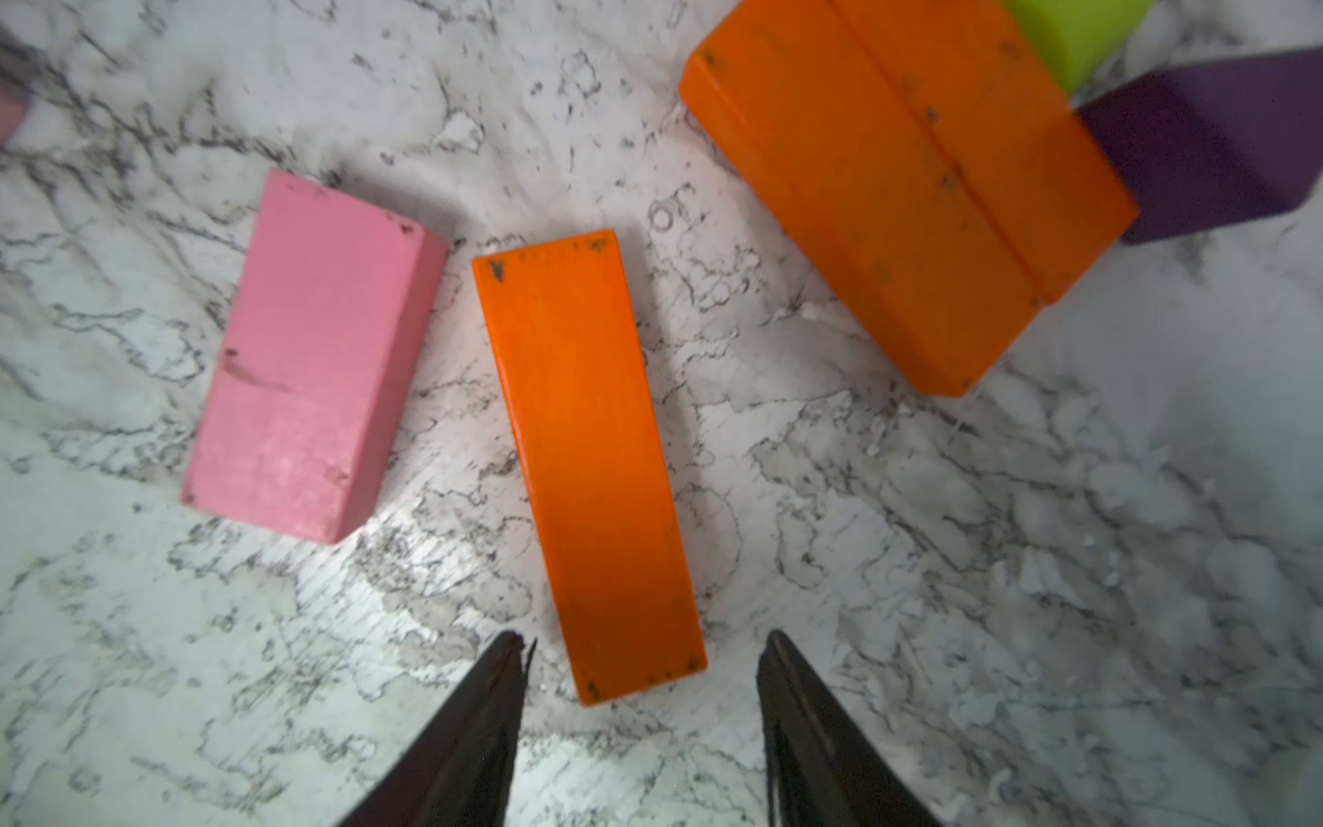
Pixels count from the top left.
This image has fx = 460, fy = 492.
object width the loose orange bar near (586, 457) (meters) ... 0.029
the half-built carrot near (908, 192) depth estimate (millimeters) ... 97
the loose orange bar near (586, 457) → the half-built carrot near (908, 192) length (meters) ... 0.085
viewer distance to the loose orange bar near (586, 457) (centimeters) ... 9.5
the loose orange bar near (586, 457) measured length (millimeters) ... 90
